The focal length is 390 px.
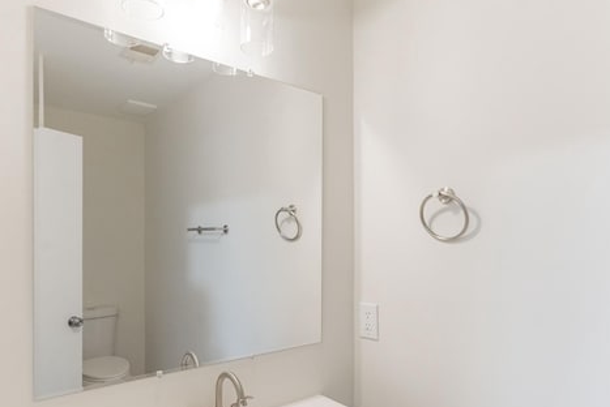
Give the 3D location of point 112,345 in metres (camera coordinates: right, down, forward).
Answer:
(-0.49, 0.36, 0.95)

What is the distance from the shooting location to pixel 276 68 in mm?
1351

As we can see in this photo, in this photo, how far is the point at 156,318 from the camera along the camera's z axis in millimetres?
1048

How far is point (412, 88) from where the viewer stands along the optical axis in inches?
55.7

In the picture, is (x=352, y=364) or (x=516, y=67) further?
(x=352, y=364)

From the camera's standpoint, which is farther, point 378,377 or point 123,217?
point 378,377

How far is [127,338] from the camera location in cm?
98

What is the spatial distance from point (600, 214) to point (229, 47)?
1.10m

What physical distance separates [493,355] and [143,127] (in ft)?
3.91

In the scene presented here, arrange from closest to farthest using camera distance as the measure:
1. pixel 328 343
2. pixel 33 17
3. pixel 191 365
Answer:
pixel 33 17 → pixel 191 365 → pixel 328 343

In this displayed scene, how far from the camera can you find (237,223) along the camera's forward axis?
1.27 metres

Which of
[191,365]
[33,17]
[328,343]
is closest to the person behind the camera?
[33,17]

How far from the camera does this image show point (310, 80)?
4.76 ft

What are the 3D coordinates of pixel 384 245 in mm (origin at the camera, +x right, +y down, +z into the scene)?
(283, 157, 1453)

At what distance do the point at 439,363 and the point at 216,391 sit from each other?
28.2 inches

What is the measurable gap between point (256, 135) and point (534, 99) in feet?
2.68

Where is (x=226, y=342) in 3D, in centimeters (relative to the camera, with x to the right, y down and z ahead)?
(-24, 43, 117)

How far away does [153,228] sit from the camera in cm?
107

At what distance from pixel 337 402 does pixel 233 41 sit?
128 cm

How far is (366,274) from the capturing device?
1503 millimetres

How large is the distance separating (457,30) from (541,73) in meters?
0.30

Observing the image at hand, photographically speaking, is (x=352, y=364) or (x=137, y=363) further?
(x=352, y=364)

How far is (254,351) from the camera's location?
48.1 inches
